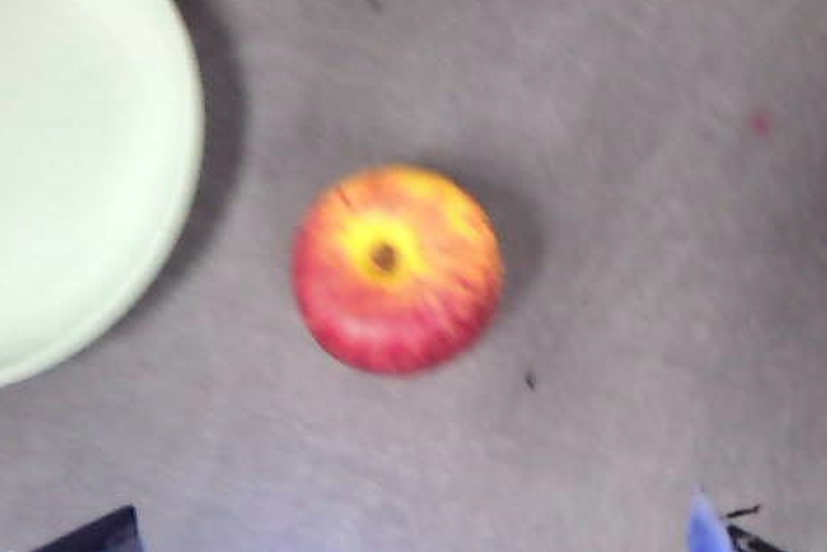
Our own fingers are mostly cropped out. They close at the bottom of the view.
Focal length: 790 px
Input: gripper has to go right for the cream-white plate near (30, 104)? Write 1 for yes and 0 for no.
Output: 0
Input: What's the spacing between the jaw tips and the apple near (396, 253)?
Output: My estimate: 13.4 centimeters.
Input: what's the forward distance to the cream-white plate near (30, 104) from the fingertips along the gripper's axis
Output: Approx. 22.0 centimeters.
